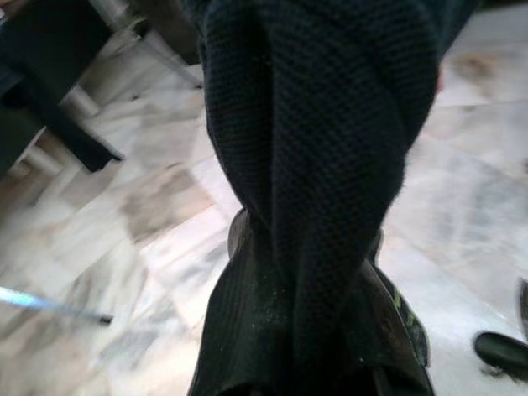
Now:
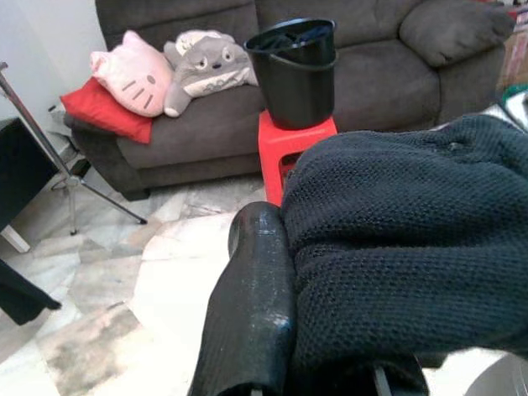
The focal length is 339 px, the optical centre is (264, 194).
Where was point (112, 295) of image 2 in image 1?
[171, 156]
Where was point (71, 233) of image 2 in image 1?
[134, 97]
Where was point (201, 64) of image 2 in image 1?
out of view
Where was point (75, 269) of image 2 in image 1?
[139, 131]
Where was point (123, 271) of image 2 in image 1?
[181, 134]
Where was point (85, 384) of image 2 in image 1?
[149, 228]
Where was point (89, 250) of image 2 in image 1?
[150, 113]
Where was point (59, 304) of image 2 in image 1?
[122, 158]
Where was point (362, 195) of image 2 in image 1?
moved
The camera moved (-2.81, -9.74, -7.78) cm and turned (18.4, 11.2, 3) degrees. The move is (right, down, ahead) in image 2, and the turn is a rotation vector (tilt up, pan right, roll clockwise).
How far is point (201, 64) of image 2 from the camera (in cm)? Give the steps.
In image 1: out of view, so can't triangulate
Depth ≈ 134.9 cm
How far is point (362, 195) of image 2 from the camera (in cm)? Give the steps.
In image 1: it moved, so can't triangulate
Depth ≈ 6.5 cm
